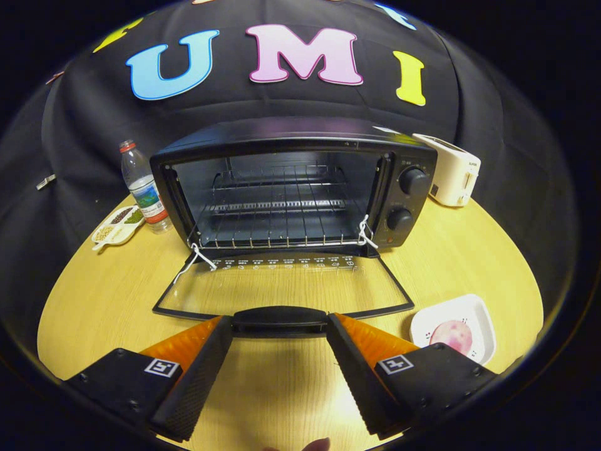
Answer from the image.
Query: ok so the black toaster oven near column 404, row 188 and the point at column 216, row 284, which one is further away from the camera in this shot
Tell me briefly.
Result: The point at column 216, row 284, by depth.
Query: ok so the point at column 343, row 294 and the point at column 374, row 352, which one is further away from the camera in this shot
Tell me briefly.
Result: The point at column 343, row 294, by depth.
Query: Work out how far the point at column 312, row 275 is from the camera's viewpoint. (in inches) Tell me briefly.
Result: Around 11.3 inches.
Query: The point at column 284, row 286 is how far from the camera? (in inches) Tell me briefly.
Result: 10.7 inches, roughly.
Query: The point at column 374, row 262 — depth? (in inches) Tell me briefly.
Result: 11.9 inches.
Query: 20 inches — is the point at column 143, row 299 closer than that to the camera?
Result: Yes.
